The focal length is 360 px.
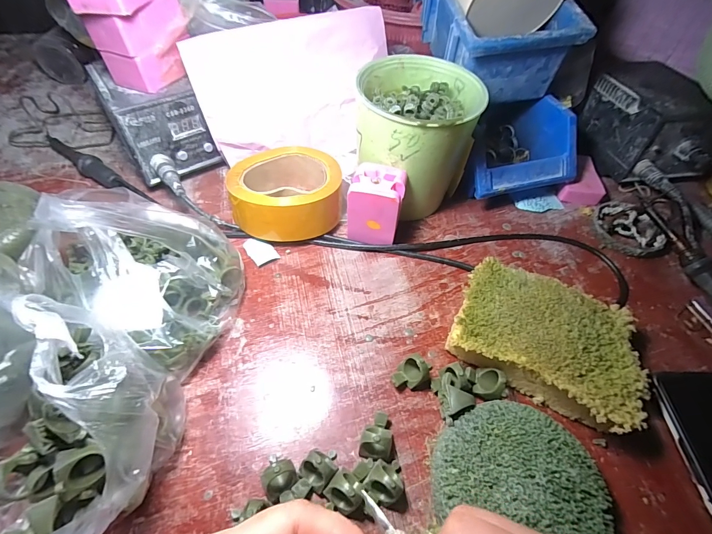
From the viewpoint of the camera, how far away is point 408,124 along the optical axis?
28.4cm

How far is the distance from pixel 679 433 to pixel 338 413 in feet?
0.81

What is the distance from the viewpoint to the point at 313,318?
0.31 m

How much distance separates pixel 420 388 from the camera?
275 mm

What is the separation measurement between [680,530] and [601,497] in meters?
0.06

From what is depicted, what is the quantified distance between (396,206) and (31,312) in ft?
0.80

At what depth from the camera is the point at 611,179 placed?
42.9 centimetres

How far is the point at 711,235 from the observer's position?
387mm

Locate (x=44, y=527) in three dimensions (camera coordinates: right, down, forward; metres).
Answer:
(-0.166, 0.139, 0.192)

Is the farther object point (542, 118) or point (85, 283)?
point (542, 118)

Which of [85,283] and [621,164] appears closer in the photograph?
[85,283]

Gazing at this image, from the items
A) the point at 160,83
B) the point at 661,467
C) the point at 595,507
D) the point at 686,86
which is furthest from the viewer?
the point at 686,86

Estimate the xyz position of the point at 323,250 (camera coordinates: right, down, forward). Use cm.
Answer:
(-3.2, -1.7, 35.3)

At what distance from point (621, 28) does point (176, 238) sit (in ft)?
2.04

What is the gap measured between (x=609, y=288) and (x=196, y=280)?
1.221 feet

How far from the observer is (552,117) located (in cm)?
38.9

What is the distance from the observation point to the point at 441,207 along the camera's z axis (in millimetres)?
397

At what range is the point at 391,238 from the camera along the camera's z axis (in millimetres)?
344

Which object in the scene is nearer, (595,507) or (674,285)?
(595,507)

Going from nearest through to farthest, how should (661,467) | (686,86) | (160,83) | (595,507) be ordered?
(595,507) → (661,467) → (160,83) → (686,86)

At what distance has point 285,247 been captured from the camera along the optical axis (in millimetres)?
353

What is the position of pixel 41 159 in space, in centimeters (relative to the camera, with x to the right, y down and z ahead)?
(-35.9, -12.3, 41.2)

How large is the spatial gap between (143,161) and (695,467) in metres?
0.52
